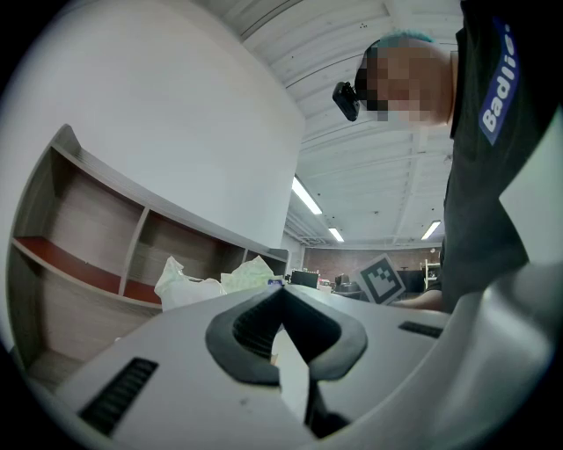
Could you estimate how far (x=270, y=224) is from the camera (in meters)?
0.756

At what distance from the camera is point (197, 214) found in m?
0.433

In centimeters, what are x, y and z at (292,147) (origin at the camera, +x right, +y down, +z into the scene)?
(9.1, -64.7, 103.6)

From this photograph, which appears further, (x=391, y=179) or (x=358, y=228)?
(x=358, y=228)

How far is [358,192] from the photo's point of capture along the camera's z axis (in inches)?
99.44

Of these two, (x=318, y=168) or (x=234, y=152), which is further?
(x=318, y=168)

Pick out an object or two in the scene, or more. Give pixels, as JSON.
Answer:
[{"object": "pack", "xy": [212, 282]}]

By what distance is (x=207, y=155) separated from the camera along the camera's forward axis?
0.464 metres

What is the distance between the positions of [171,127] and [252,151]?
1.358 ft

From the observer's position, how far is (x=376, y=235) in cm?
413.1

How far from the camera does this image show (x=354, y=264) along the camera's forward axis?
457.7 centimetres

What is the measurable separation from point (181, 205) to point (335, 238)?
5099 millimetres

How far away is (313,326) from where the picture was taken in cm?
6.9

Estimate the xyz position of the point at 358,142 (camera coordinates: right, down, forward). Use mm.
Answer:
(1107, -1164, 1591)

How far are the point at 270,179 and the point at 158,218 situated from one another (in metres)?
0.611

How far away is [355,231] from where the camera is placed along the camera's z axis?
4208 millimetres

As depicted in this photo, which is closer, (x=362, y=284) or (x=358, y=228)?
(x=362, y=284)

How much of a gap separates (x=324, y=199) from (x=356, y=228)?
1800 millimetres
